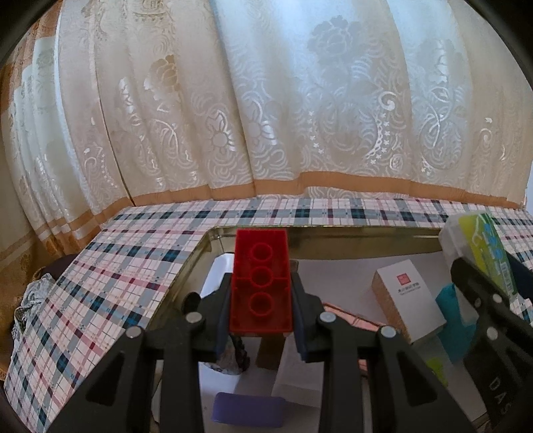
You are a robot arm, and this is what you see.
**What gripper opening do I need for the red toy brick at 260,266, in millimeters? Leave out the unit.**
31

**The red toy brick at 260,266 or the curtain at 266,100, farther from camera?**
curtain

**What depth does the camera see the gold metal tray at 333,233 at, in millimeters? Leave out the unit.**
191

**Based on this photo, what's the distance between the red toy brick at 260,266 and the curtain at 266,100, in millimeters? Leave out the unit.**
243

